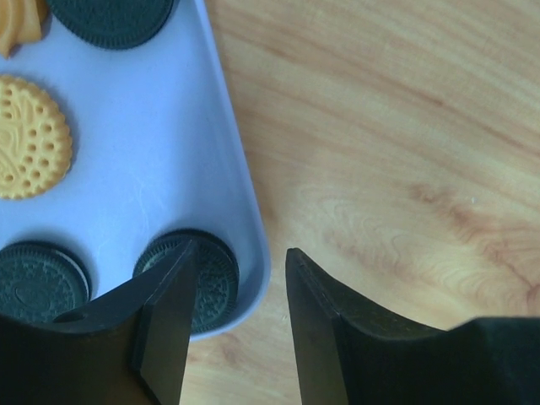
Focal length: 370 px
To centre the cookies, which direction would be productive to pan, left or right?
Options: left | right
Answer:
left
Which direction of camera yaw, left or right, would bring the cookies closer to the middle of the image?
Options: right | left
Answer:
left
